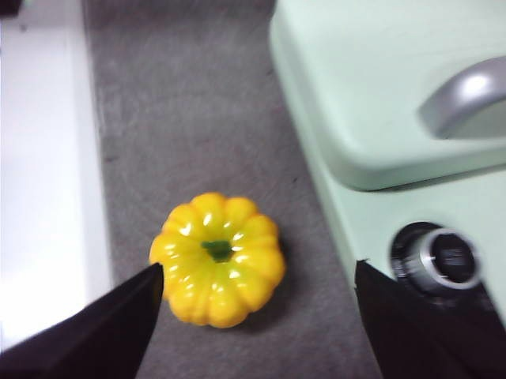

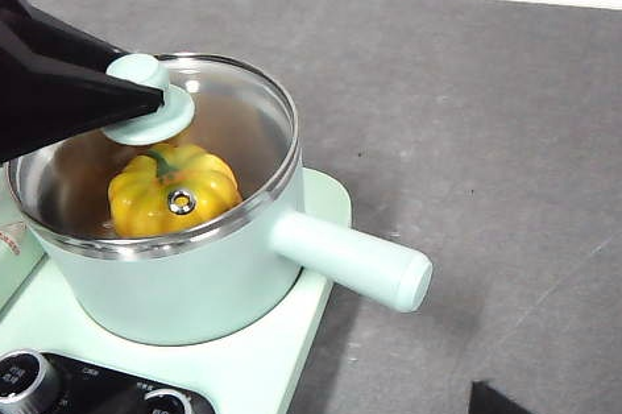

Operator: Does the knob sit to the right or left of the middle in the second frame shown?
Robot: left
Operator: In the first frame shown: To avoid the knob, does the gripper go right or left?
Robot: left
